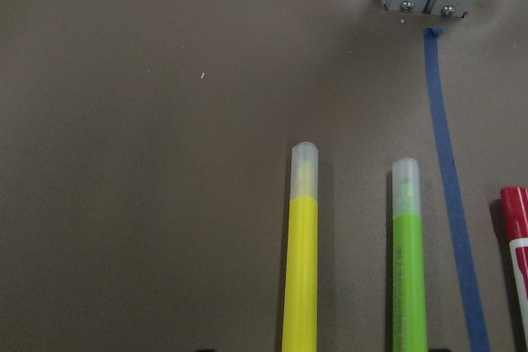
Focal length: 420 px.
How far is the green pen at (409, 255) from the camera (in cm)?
21.7
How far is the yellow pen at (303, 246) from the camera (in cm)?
21.0
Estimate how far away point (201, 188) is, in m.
0.241
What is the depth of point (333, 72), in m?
0.299
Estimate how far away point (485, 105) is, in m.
0.294
